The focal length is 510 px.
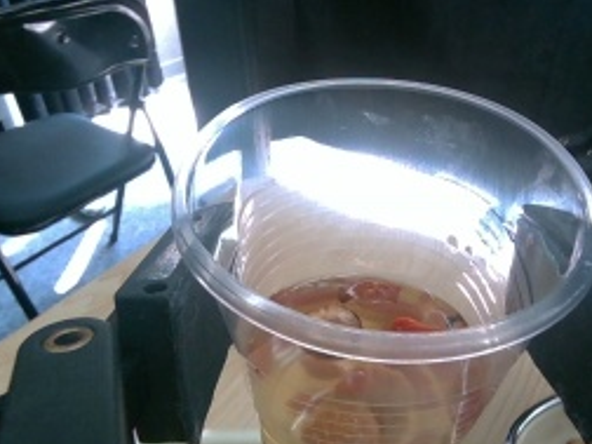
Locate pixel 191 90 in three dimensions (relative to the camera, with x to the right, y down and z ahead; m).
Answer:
(-0.304, -0.387, 1.526)

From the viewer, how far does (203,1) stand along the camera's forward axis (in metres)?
1.365

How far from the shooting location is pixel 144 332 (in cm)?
7.5

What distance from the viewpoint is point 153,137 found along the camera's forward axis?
119.3 cm

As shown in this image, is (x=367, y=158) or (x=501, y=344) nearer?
(x=501, y=344)

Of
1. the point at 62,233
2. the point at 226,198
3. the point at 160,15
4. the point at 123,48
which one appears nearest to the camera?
the point at 226,198

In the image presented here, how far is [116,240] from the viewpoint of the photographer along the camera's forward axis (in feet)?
5.132

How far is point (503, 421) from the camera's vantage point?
371mm

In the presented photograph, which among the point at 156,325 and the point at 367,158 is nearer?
the point at 156,325

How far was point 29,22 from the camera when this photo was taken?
834mm

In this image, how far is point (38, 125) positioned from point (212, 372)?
1.310m

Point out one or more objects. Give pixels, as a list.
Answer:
- cup [384,285]

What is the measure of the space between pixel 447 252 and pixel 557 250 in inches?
1.86

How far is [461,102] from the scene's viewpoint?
109mm

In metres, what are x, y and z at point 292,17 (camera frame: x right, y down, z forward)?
(-0.008, -0.599, 1.502)

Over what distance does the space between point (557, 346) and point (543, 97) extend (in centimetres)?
126.0

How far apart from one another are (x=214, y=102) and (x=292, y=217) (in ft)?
4.779

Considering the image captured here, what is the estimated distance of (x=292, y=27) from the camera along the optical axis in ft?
4.979
